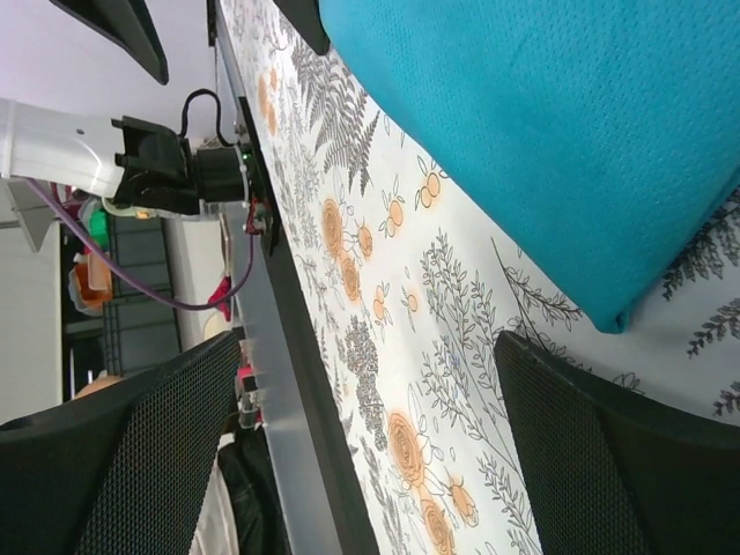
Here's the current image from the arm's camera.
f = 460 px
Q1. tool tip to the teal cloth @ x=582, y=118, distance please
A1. My estimate: 8.9 cm.

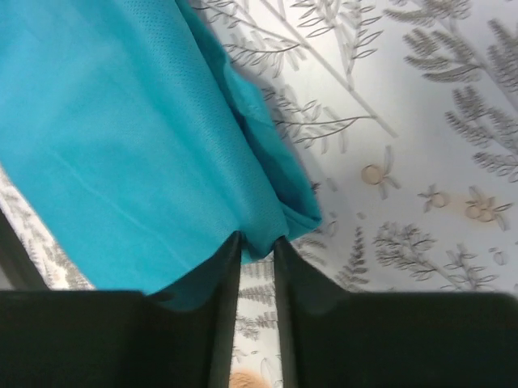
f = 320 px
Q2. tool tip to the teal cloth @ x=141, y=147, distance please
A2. My estimate: 9.2 cm.

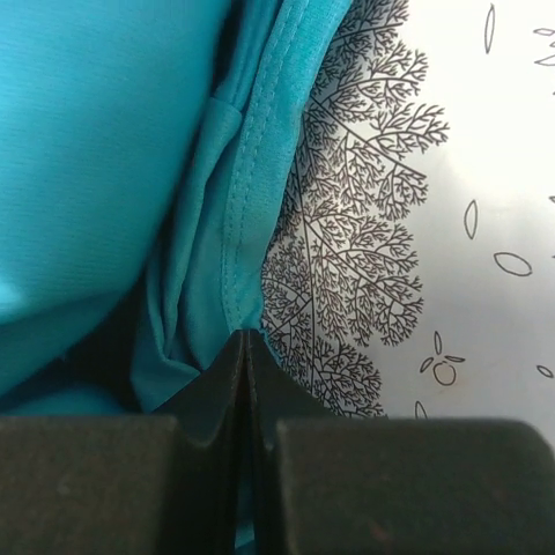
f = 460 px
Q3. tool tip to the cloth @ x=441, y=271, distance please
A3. My estimate: 6.8 cm.

